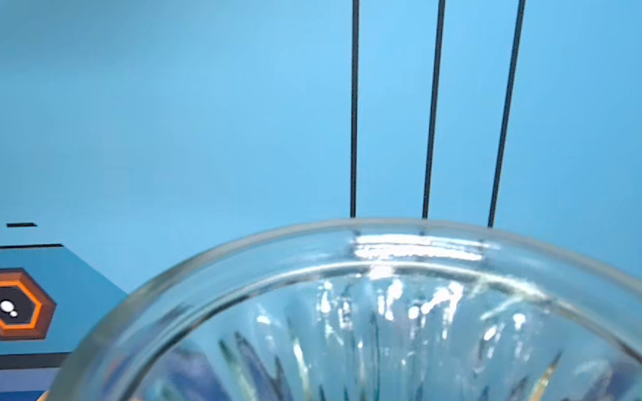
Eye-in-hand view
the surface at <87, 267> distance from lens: 280 millimetres
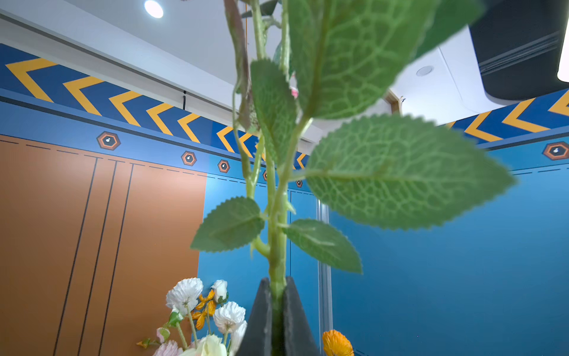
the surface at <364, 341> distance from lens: 777 millimetres
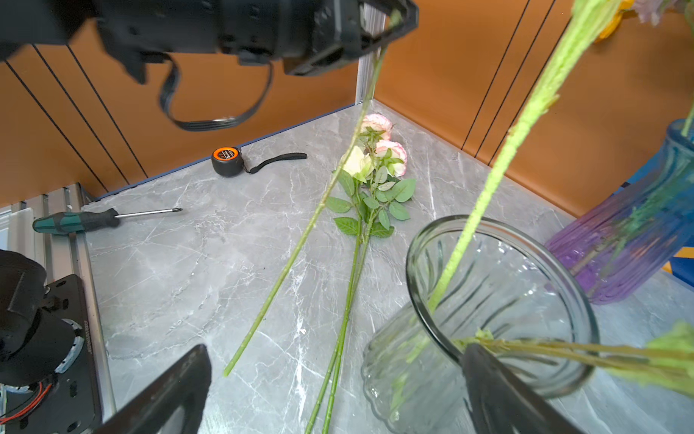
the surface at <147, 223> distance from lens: 413 millimetres
